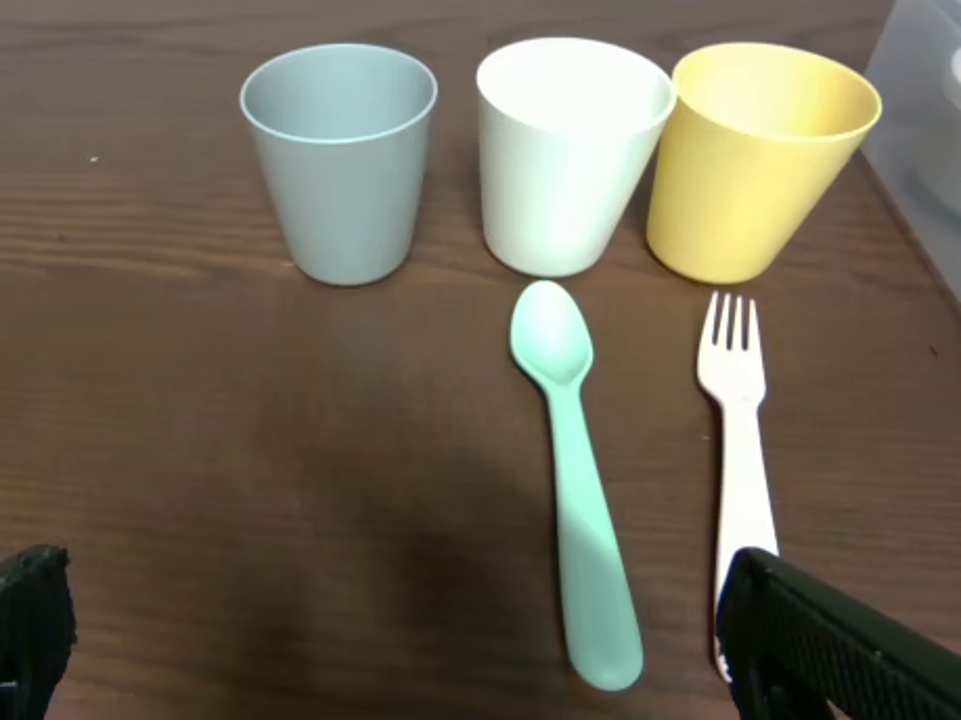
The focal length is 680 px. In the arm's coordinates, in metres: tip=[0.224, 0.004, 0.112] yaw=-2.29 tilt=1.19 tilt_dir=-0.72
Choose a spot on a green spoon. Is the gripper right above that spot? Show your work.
Green spoon: at (551, 335)
Going straight down, the gripper lands: below the picture
Gap right in the picture ≈ 0.069 m
Gap up in the picture ≈ 0.153 m
Picture right, in the arm's axes = (cos(yaw), sin(yaw)) = (cos(-2.29), sin(-2.29)) = (-0.659, -0.752)
Picture up, in the arm's axes = (-sin(yaw), cos(yaw)) = (0.752, -0.659)
Move = gap right × picture right + gap up × picture up = 0.069 × (-0.659, -0.752) + 0.153 × (0.752, -0.659) = (0.070, -0.153) m
Goal = tip + move = (0.224, 0.004) + (0.070, -0.153) = (0.294, -0.149) m
Distance to move = √(0.070² + (-0.153)²) = 0.168 m
Lined up (within 0.02 m)? 0.168 ≥ 0.02, so no
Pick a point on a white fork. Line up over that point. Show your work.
White fork: at (731, 381)
Going straight down, the gripper lands: below the picture
Gap right in the picture ≈ 0.138 m
Gap up in the picture ≈ 0.131 m
Picture right, in the arm's axes = (cos(yaw), sin(yaw)) = (cos(-2.29), sin(-2.29)) = (-0.659, -0.752)
Picture up, in the arm's axes = (-sin(yaw), cos(yaw)) = (0.752, -0.659)
Move = gap right × picture right + gap up × picture up = 0.138 × (-0.659, -0.752) + 0.131 × (0.752, -0.659) = (0.008, -0.190) m
Goal = tip + move = (0.224, 0.004) + (0.008, -0.190) = (0.232, -0.186) m
Distance to move = √(0.008² + (-0.190)²) = 0.190 m
Lined up to begin with (within 0.02 m)? 0.190 ≥ 0.02, so no
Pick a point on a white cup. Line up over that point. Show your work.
White cup: at (574, 93)
Going straight down, the gripper lands: below the picture
Gap right in the picture ≈ 0.085 m
Gap up in the picture ≈ 0.250 m
Picture right, in the arm's axes = (cos(yaw), sin(yaw)) = (cos(-2.29), sin(-2.29)) = (-0.659, -0.752)
Picture up, in the arm's axes = (-sin(yaw), cos(yaw)) = (0.752, -0.659)
Move = gap right × picture right + gap up × picture up = 0.085 × (-0.659, -0.752) + 0.250 × (0.752, -0.659) = (0.132, -0.229) m
Goal = tip + move = (0.224, 0.004) + (0.132, -0.229) = (0.356, -0.225) m
Distance to move = √(0.132² + (-0.229)²) = 0.264 m
Lined up to begin with (within 0.02 m)? 0.264 ≥ 0.02, so no
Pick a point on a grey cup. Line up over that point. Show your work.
Grey cup: at (336, 99)
Going straight down, the gripper lands: below the picture
Gap right in the picture ≈ -0.022 m
Gap up in the picture ≈ 0.244 m
Picture right, in the arm's axes = (cos(yaw), sin(yaw)) = (cos(-2.29), sin(-2.29)) = (-0.659, -0.752)
Picture up, in the arm's axes = (-sin(yaw), cos(yaw)) = (0.752, -0.659)
Move = gap right × picture right + gap up × picture up = -0.022 × (-0.659, -0.752) + 0.244 × (0.752, -0.659) = (0.198, -0.144) m
Goal = tip + move = (0.224, 0.004) + (0.198, -0.144) = (0.422, -0.140) m
Distance to move = √(0.198² + (-0.144)²) = 0.245 m
Lined up to begin with (within 0.02 m)? 0.245 ≥ 0.02, so no
